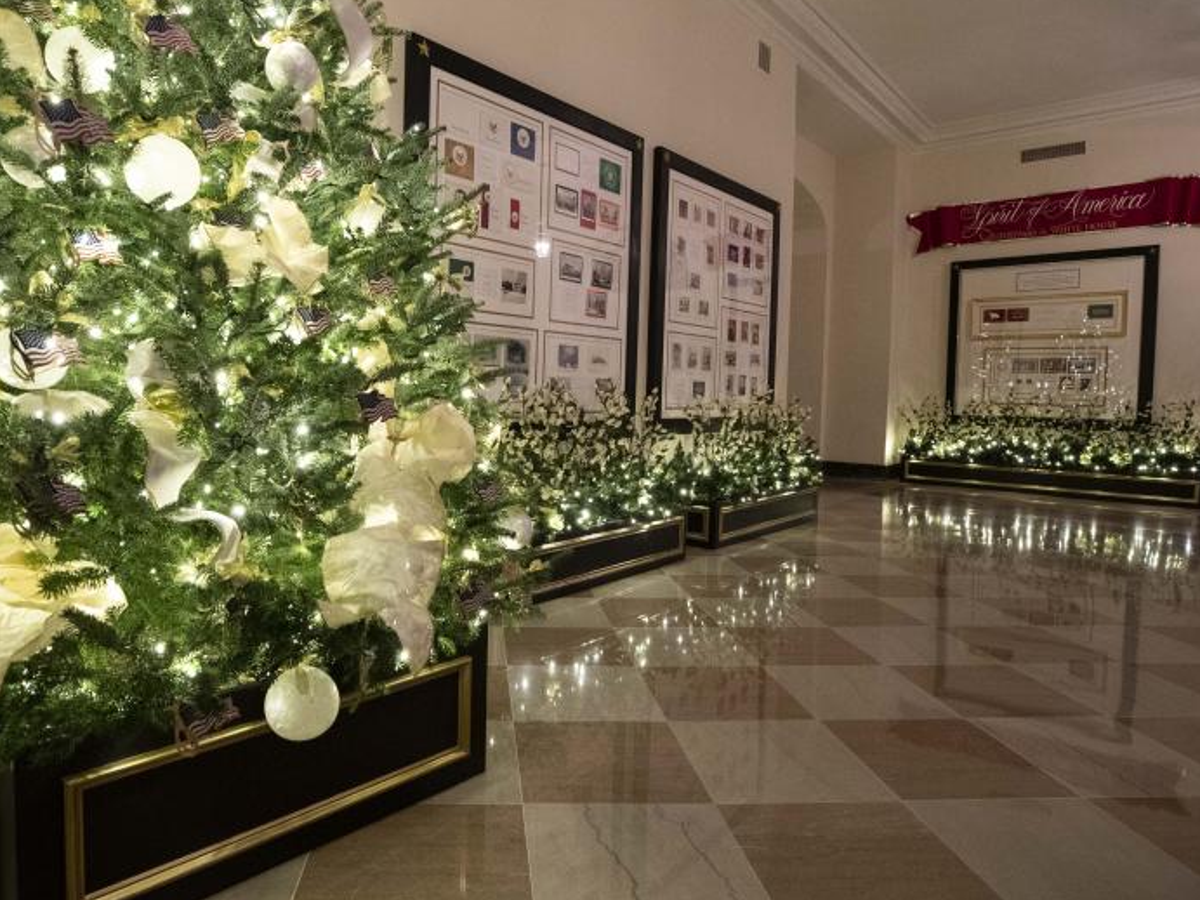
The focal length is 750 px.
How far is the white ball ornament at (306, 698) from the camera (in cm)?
121.4
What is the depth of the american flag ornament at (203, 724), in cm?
122.2
